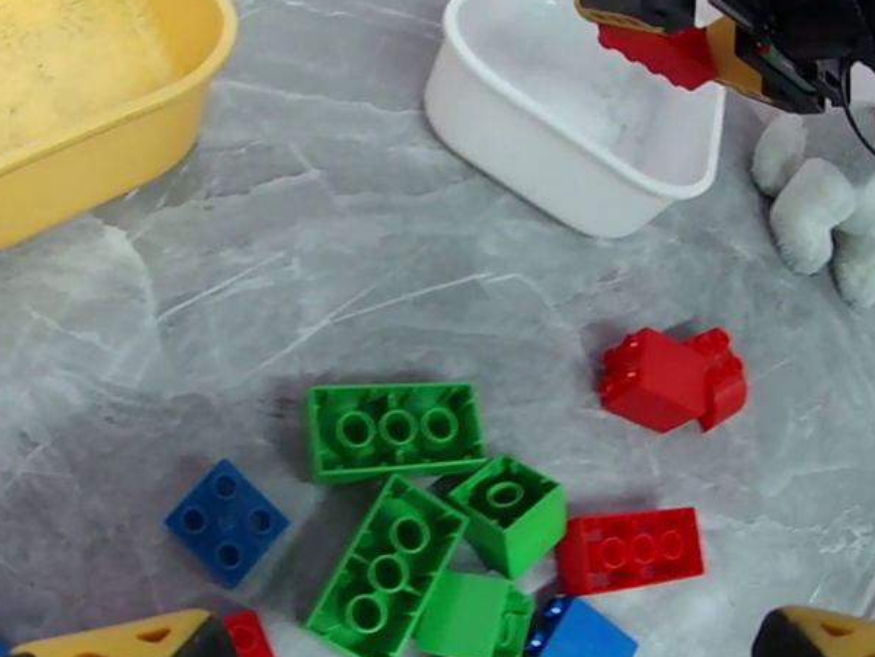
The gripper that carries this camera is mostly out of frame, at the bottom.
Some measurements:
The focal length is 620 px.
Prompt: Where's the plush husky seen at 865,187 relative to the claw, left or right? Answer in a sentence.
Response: I'm going with right.

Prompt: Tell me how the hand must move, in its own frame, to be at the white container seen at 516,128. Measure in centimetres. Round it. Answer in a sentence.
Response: It's 1 centimeter right, 5 centimeters up and 23 centimeters forward in the gripper's frame.

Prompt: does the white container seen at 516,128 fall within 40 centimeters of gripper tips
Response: Yes

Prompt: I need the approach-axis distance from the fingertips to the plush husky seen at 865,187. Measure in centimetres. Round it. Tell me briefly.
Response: 32 centimeters along the approach axis.

